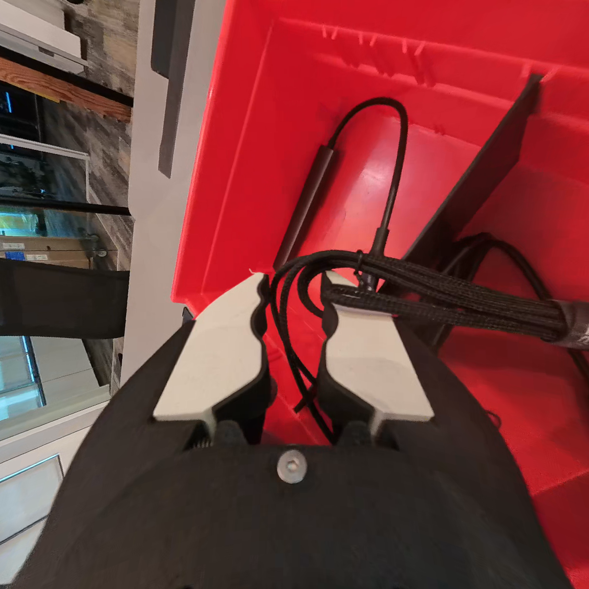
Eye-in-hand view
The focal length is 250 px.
- What is the true 3D distance from pixel (x=273, y=86) to the red bin at (x=242, y=153)? Measure in cm.
= 4.4
- Range to the red bin at (x=242, y=153)? Measure in cm.
= 17.7
- What distance separates pixel (x=88, y=284) from the camera? Measure in cm.
= 80.6
- Ranking pixel (x=496, y=165) and pixel (x=57, y=417) by distance from the camera, which comes out farther?
= pixel (x=57, y=417)
- Depth of pixel (x=437, y=199) from the viewer? Measure in cm.
= 16.5
- What depth would a depth sensor at the camera report for pixel (x=205, y=186)? Measure in cm.
= 17.8
- Distance, pixel (x=361, y=140) to pixel (x=205, y=186)? Measure in cm.
= 12.4
- Range to pixel (x=361, y=140)? Measure in cm.
= 19.3
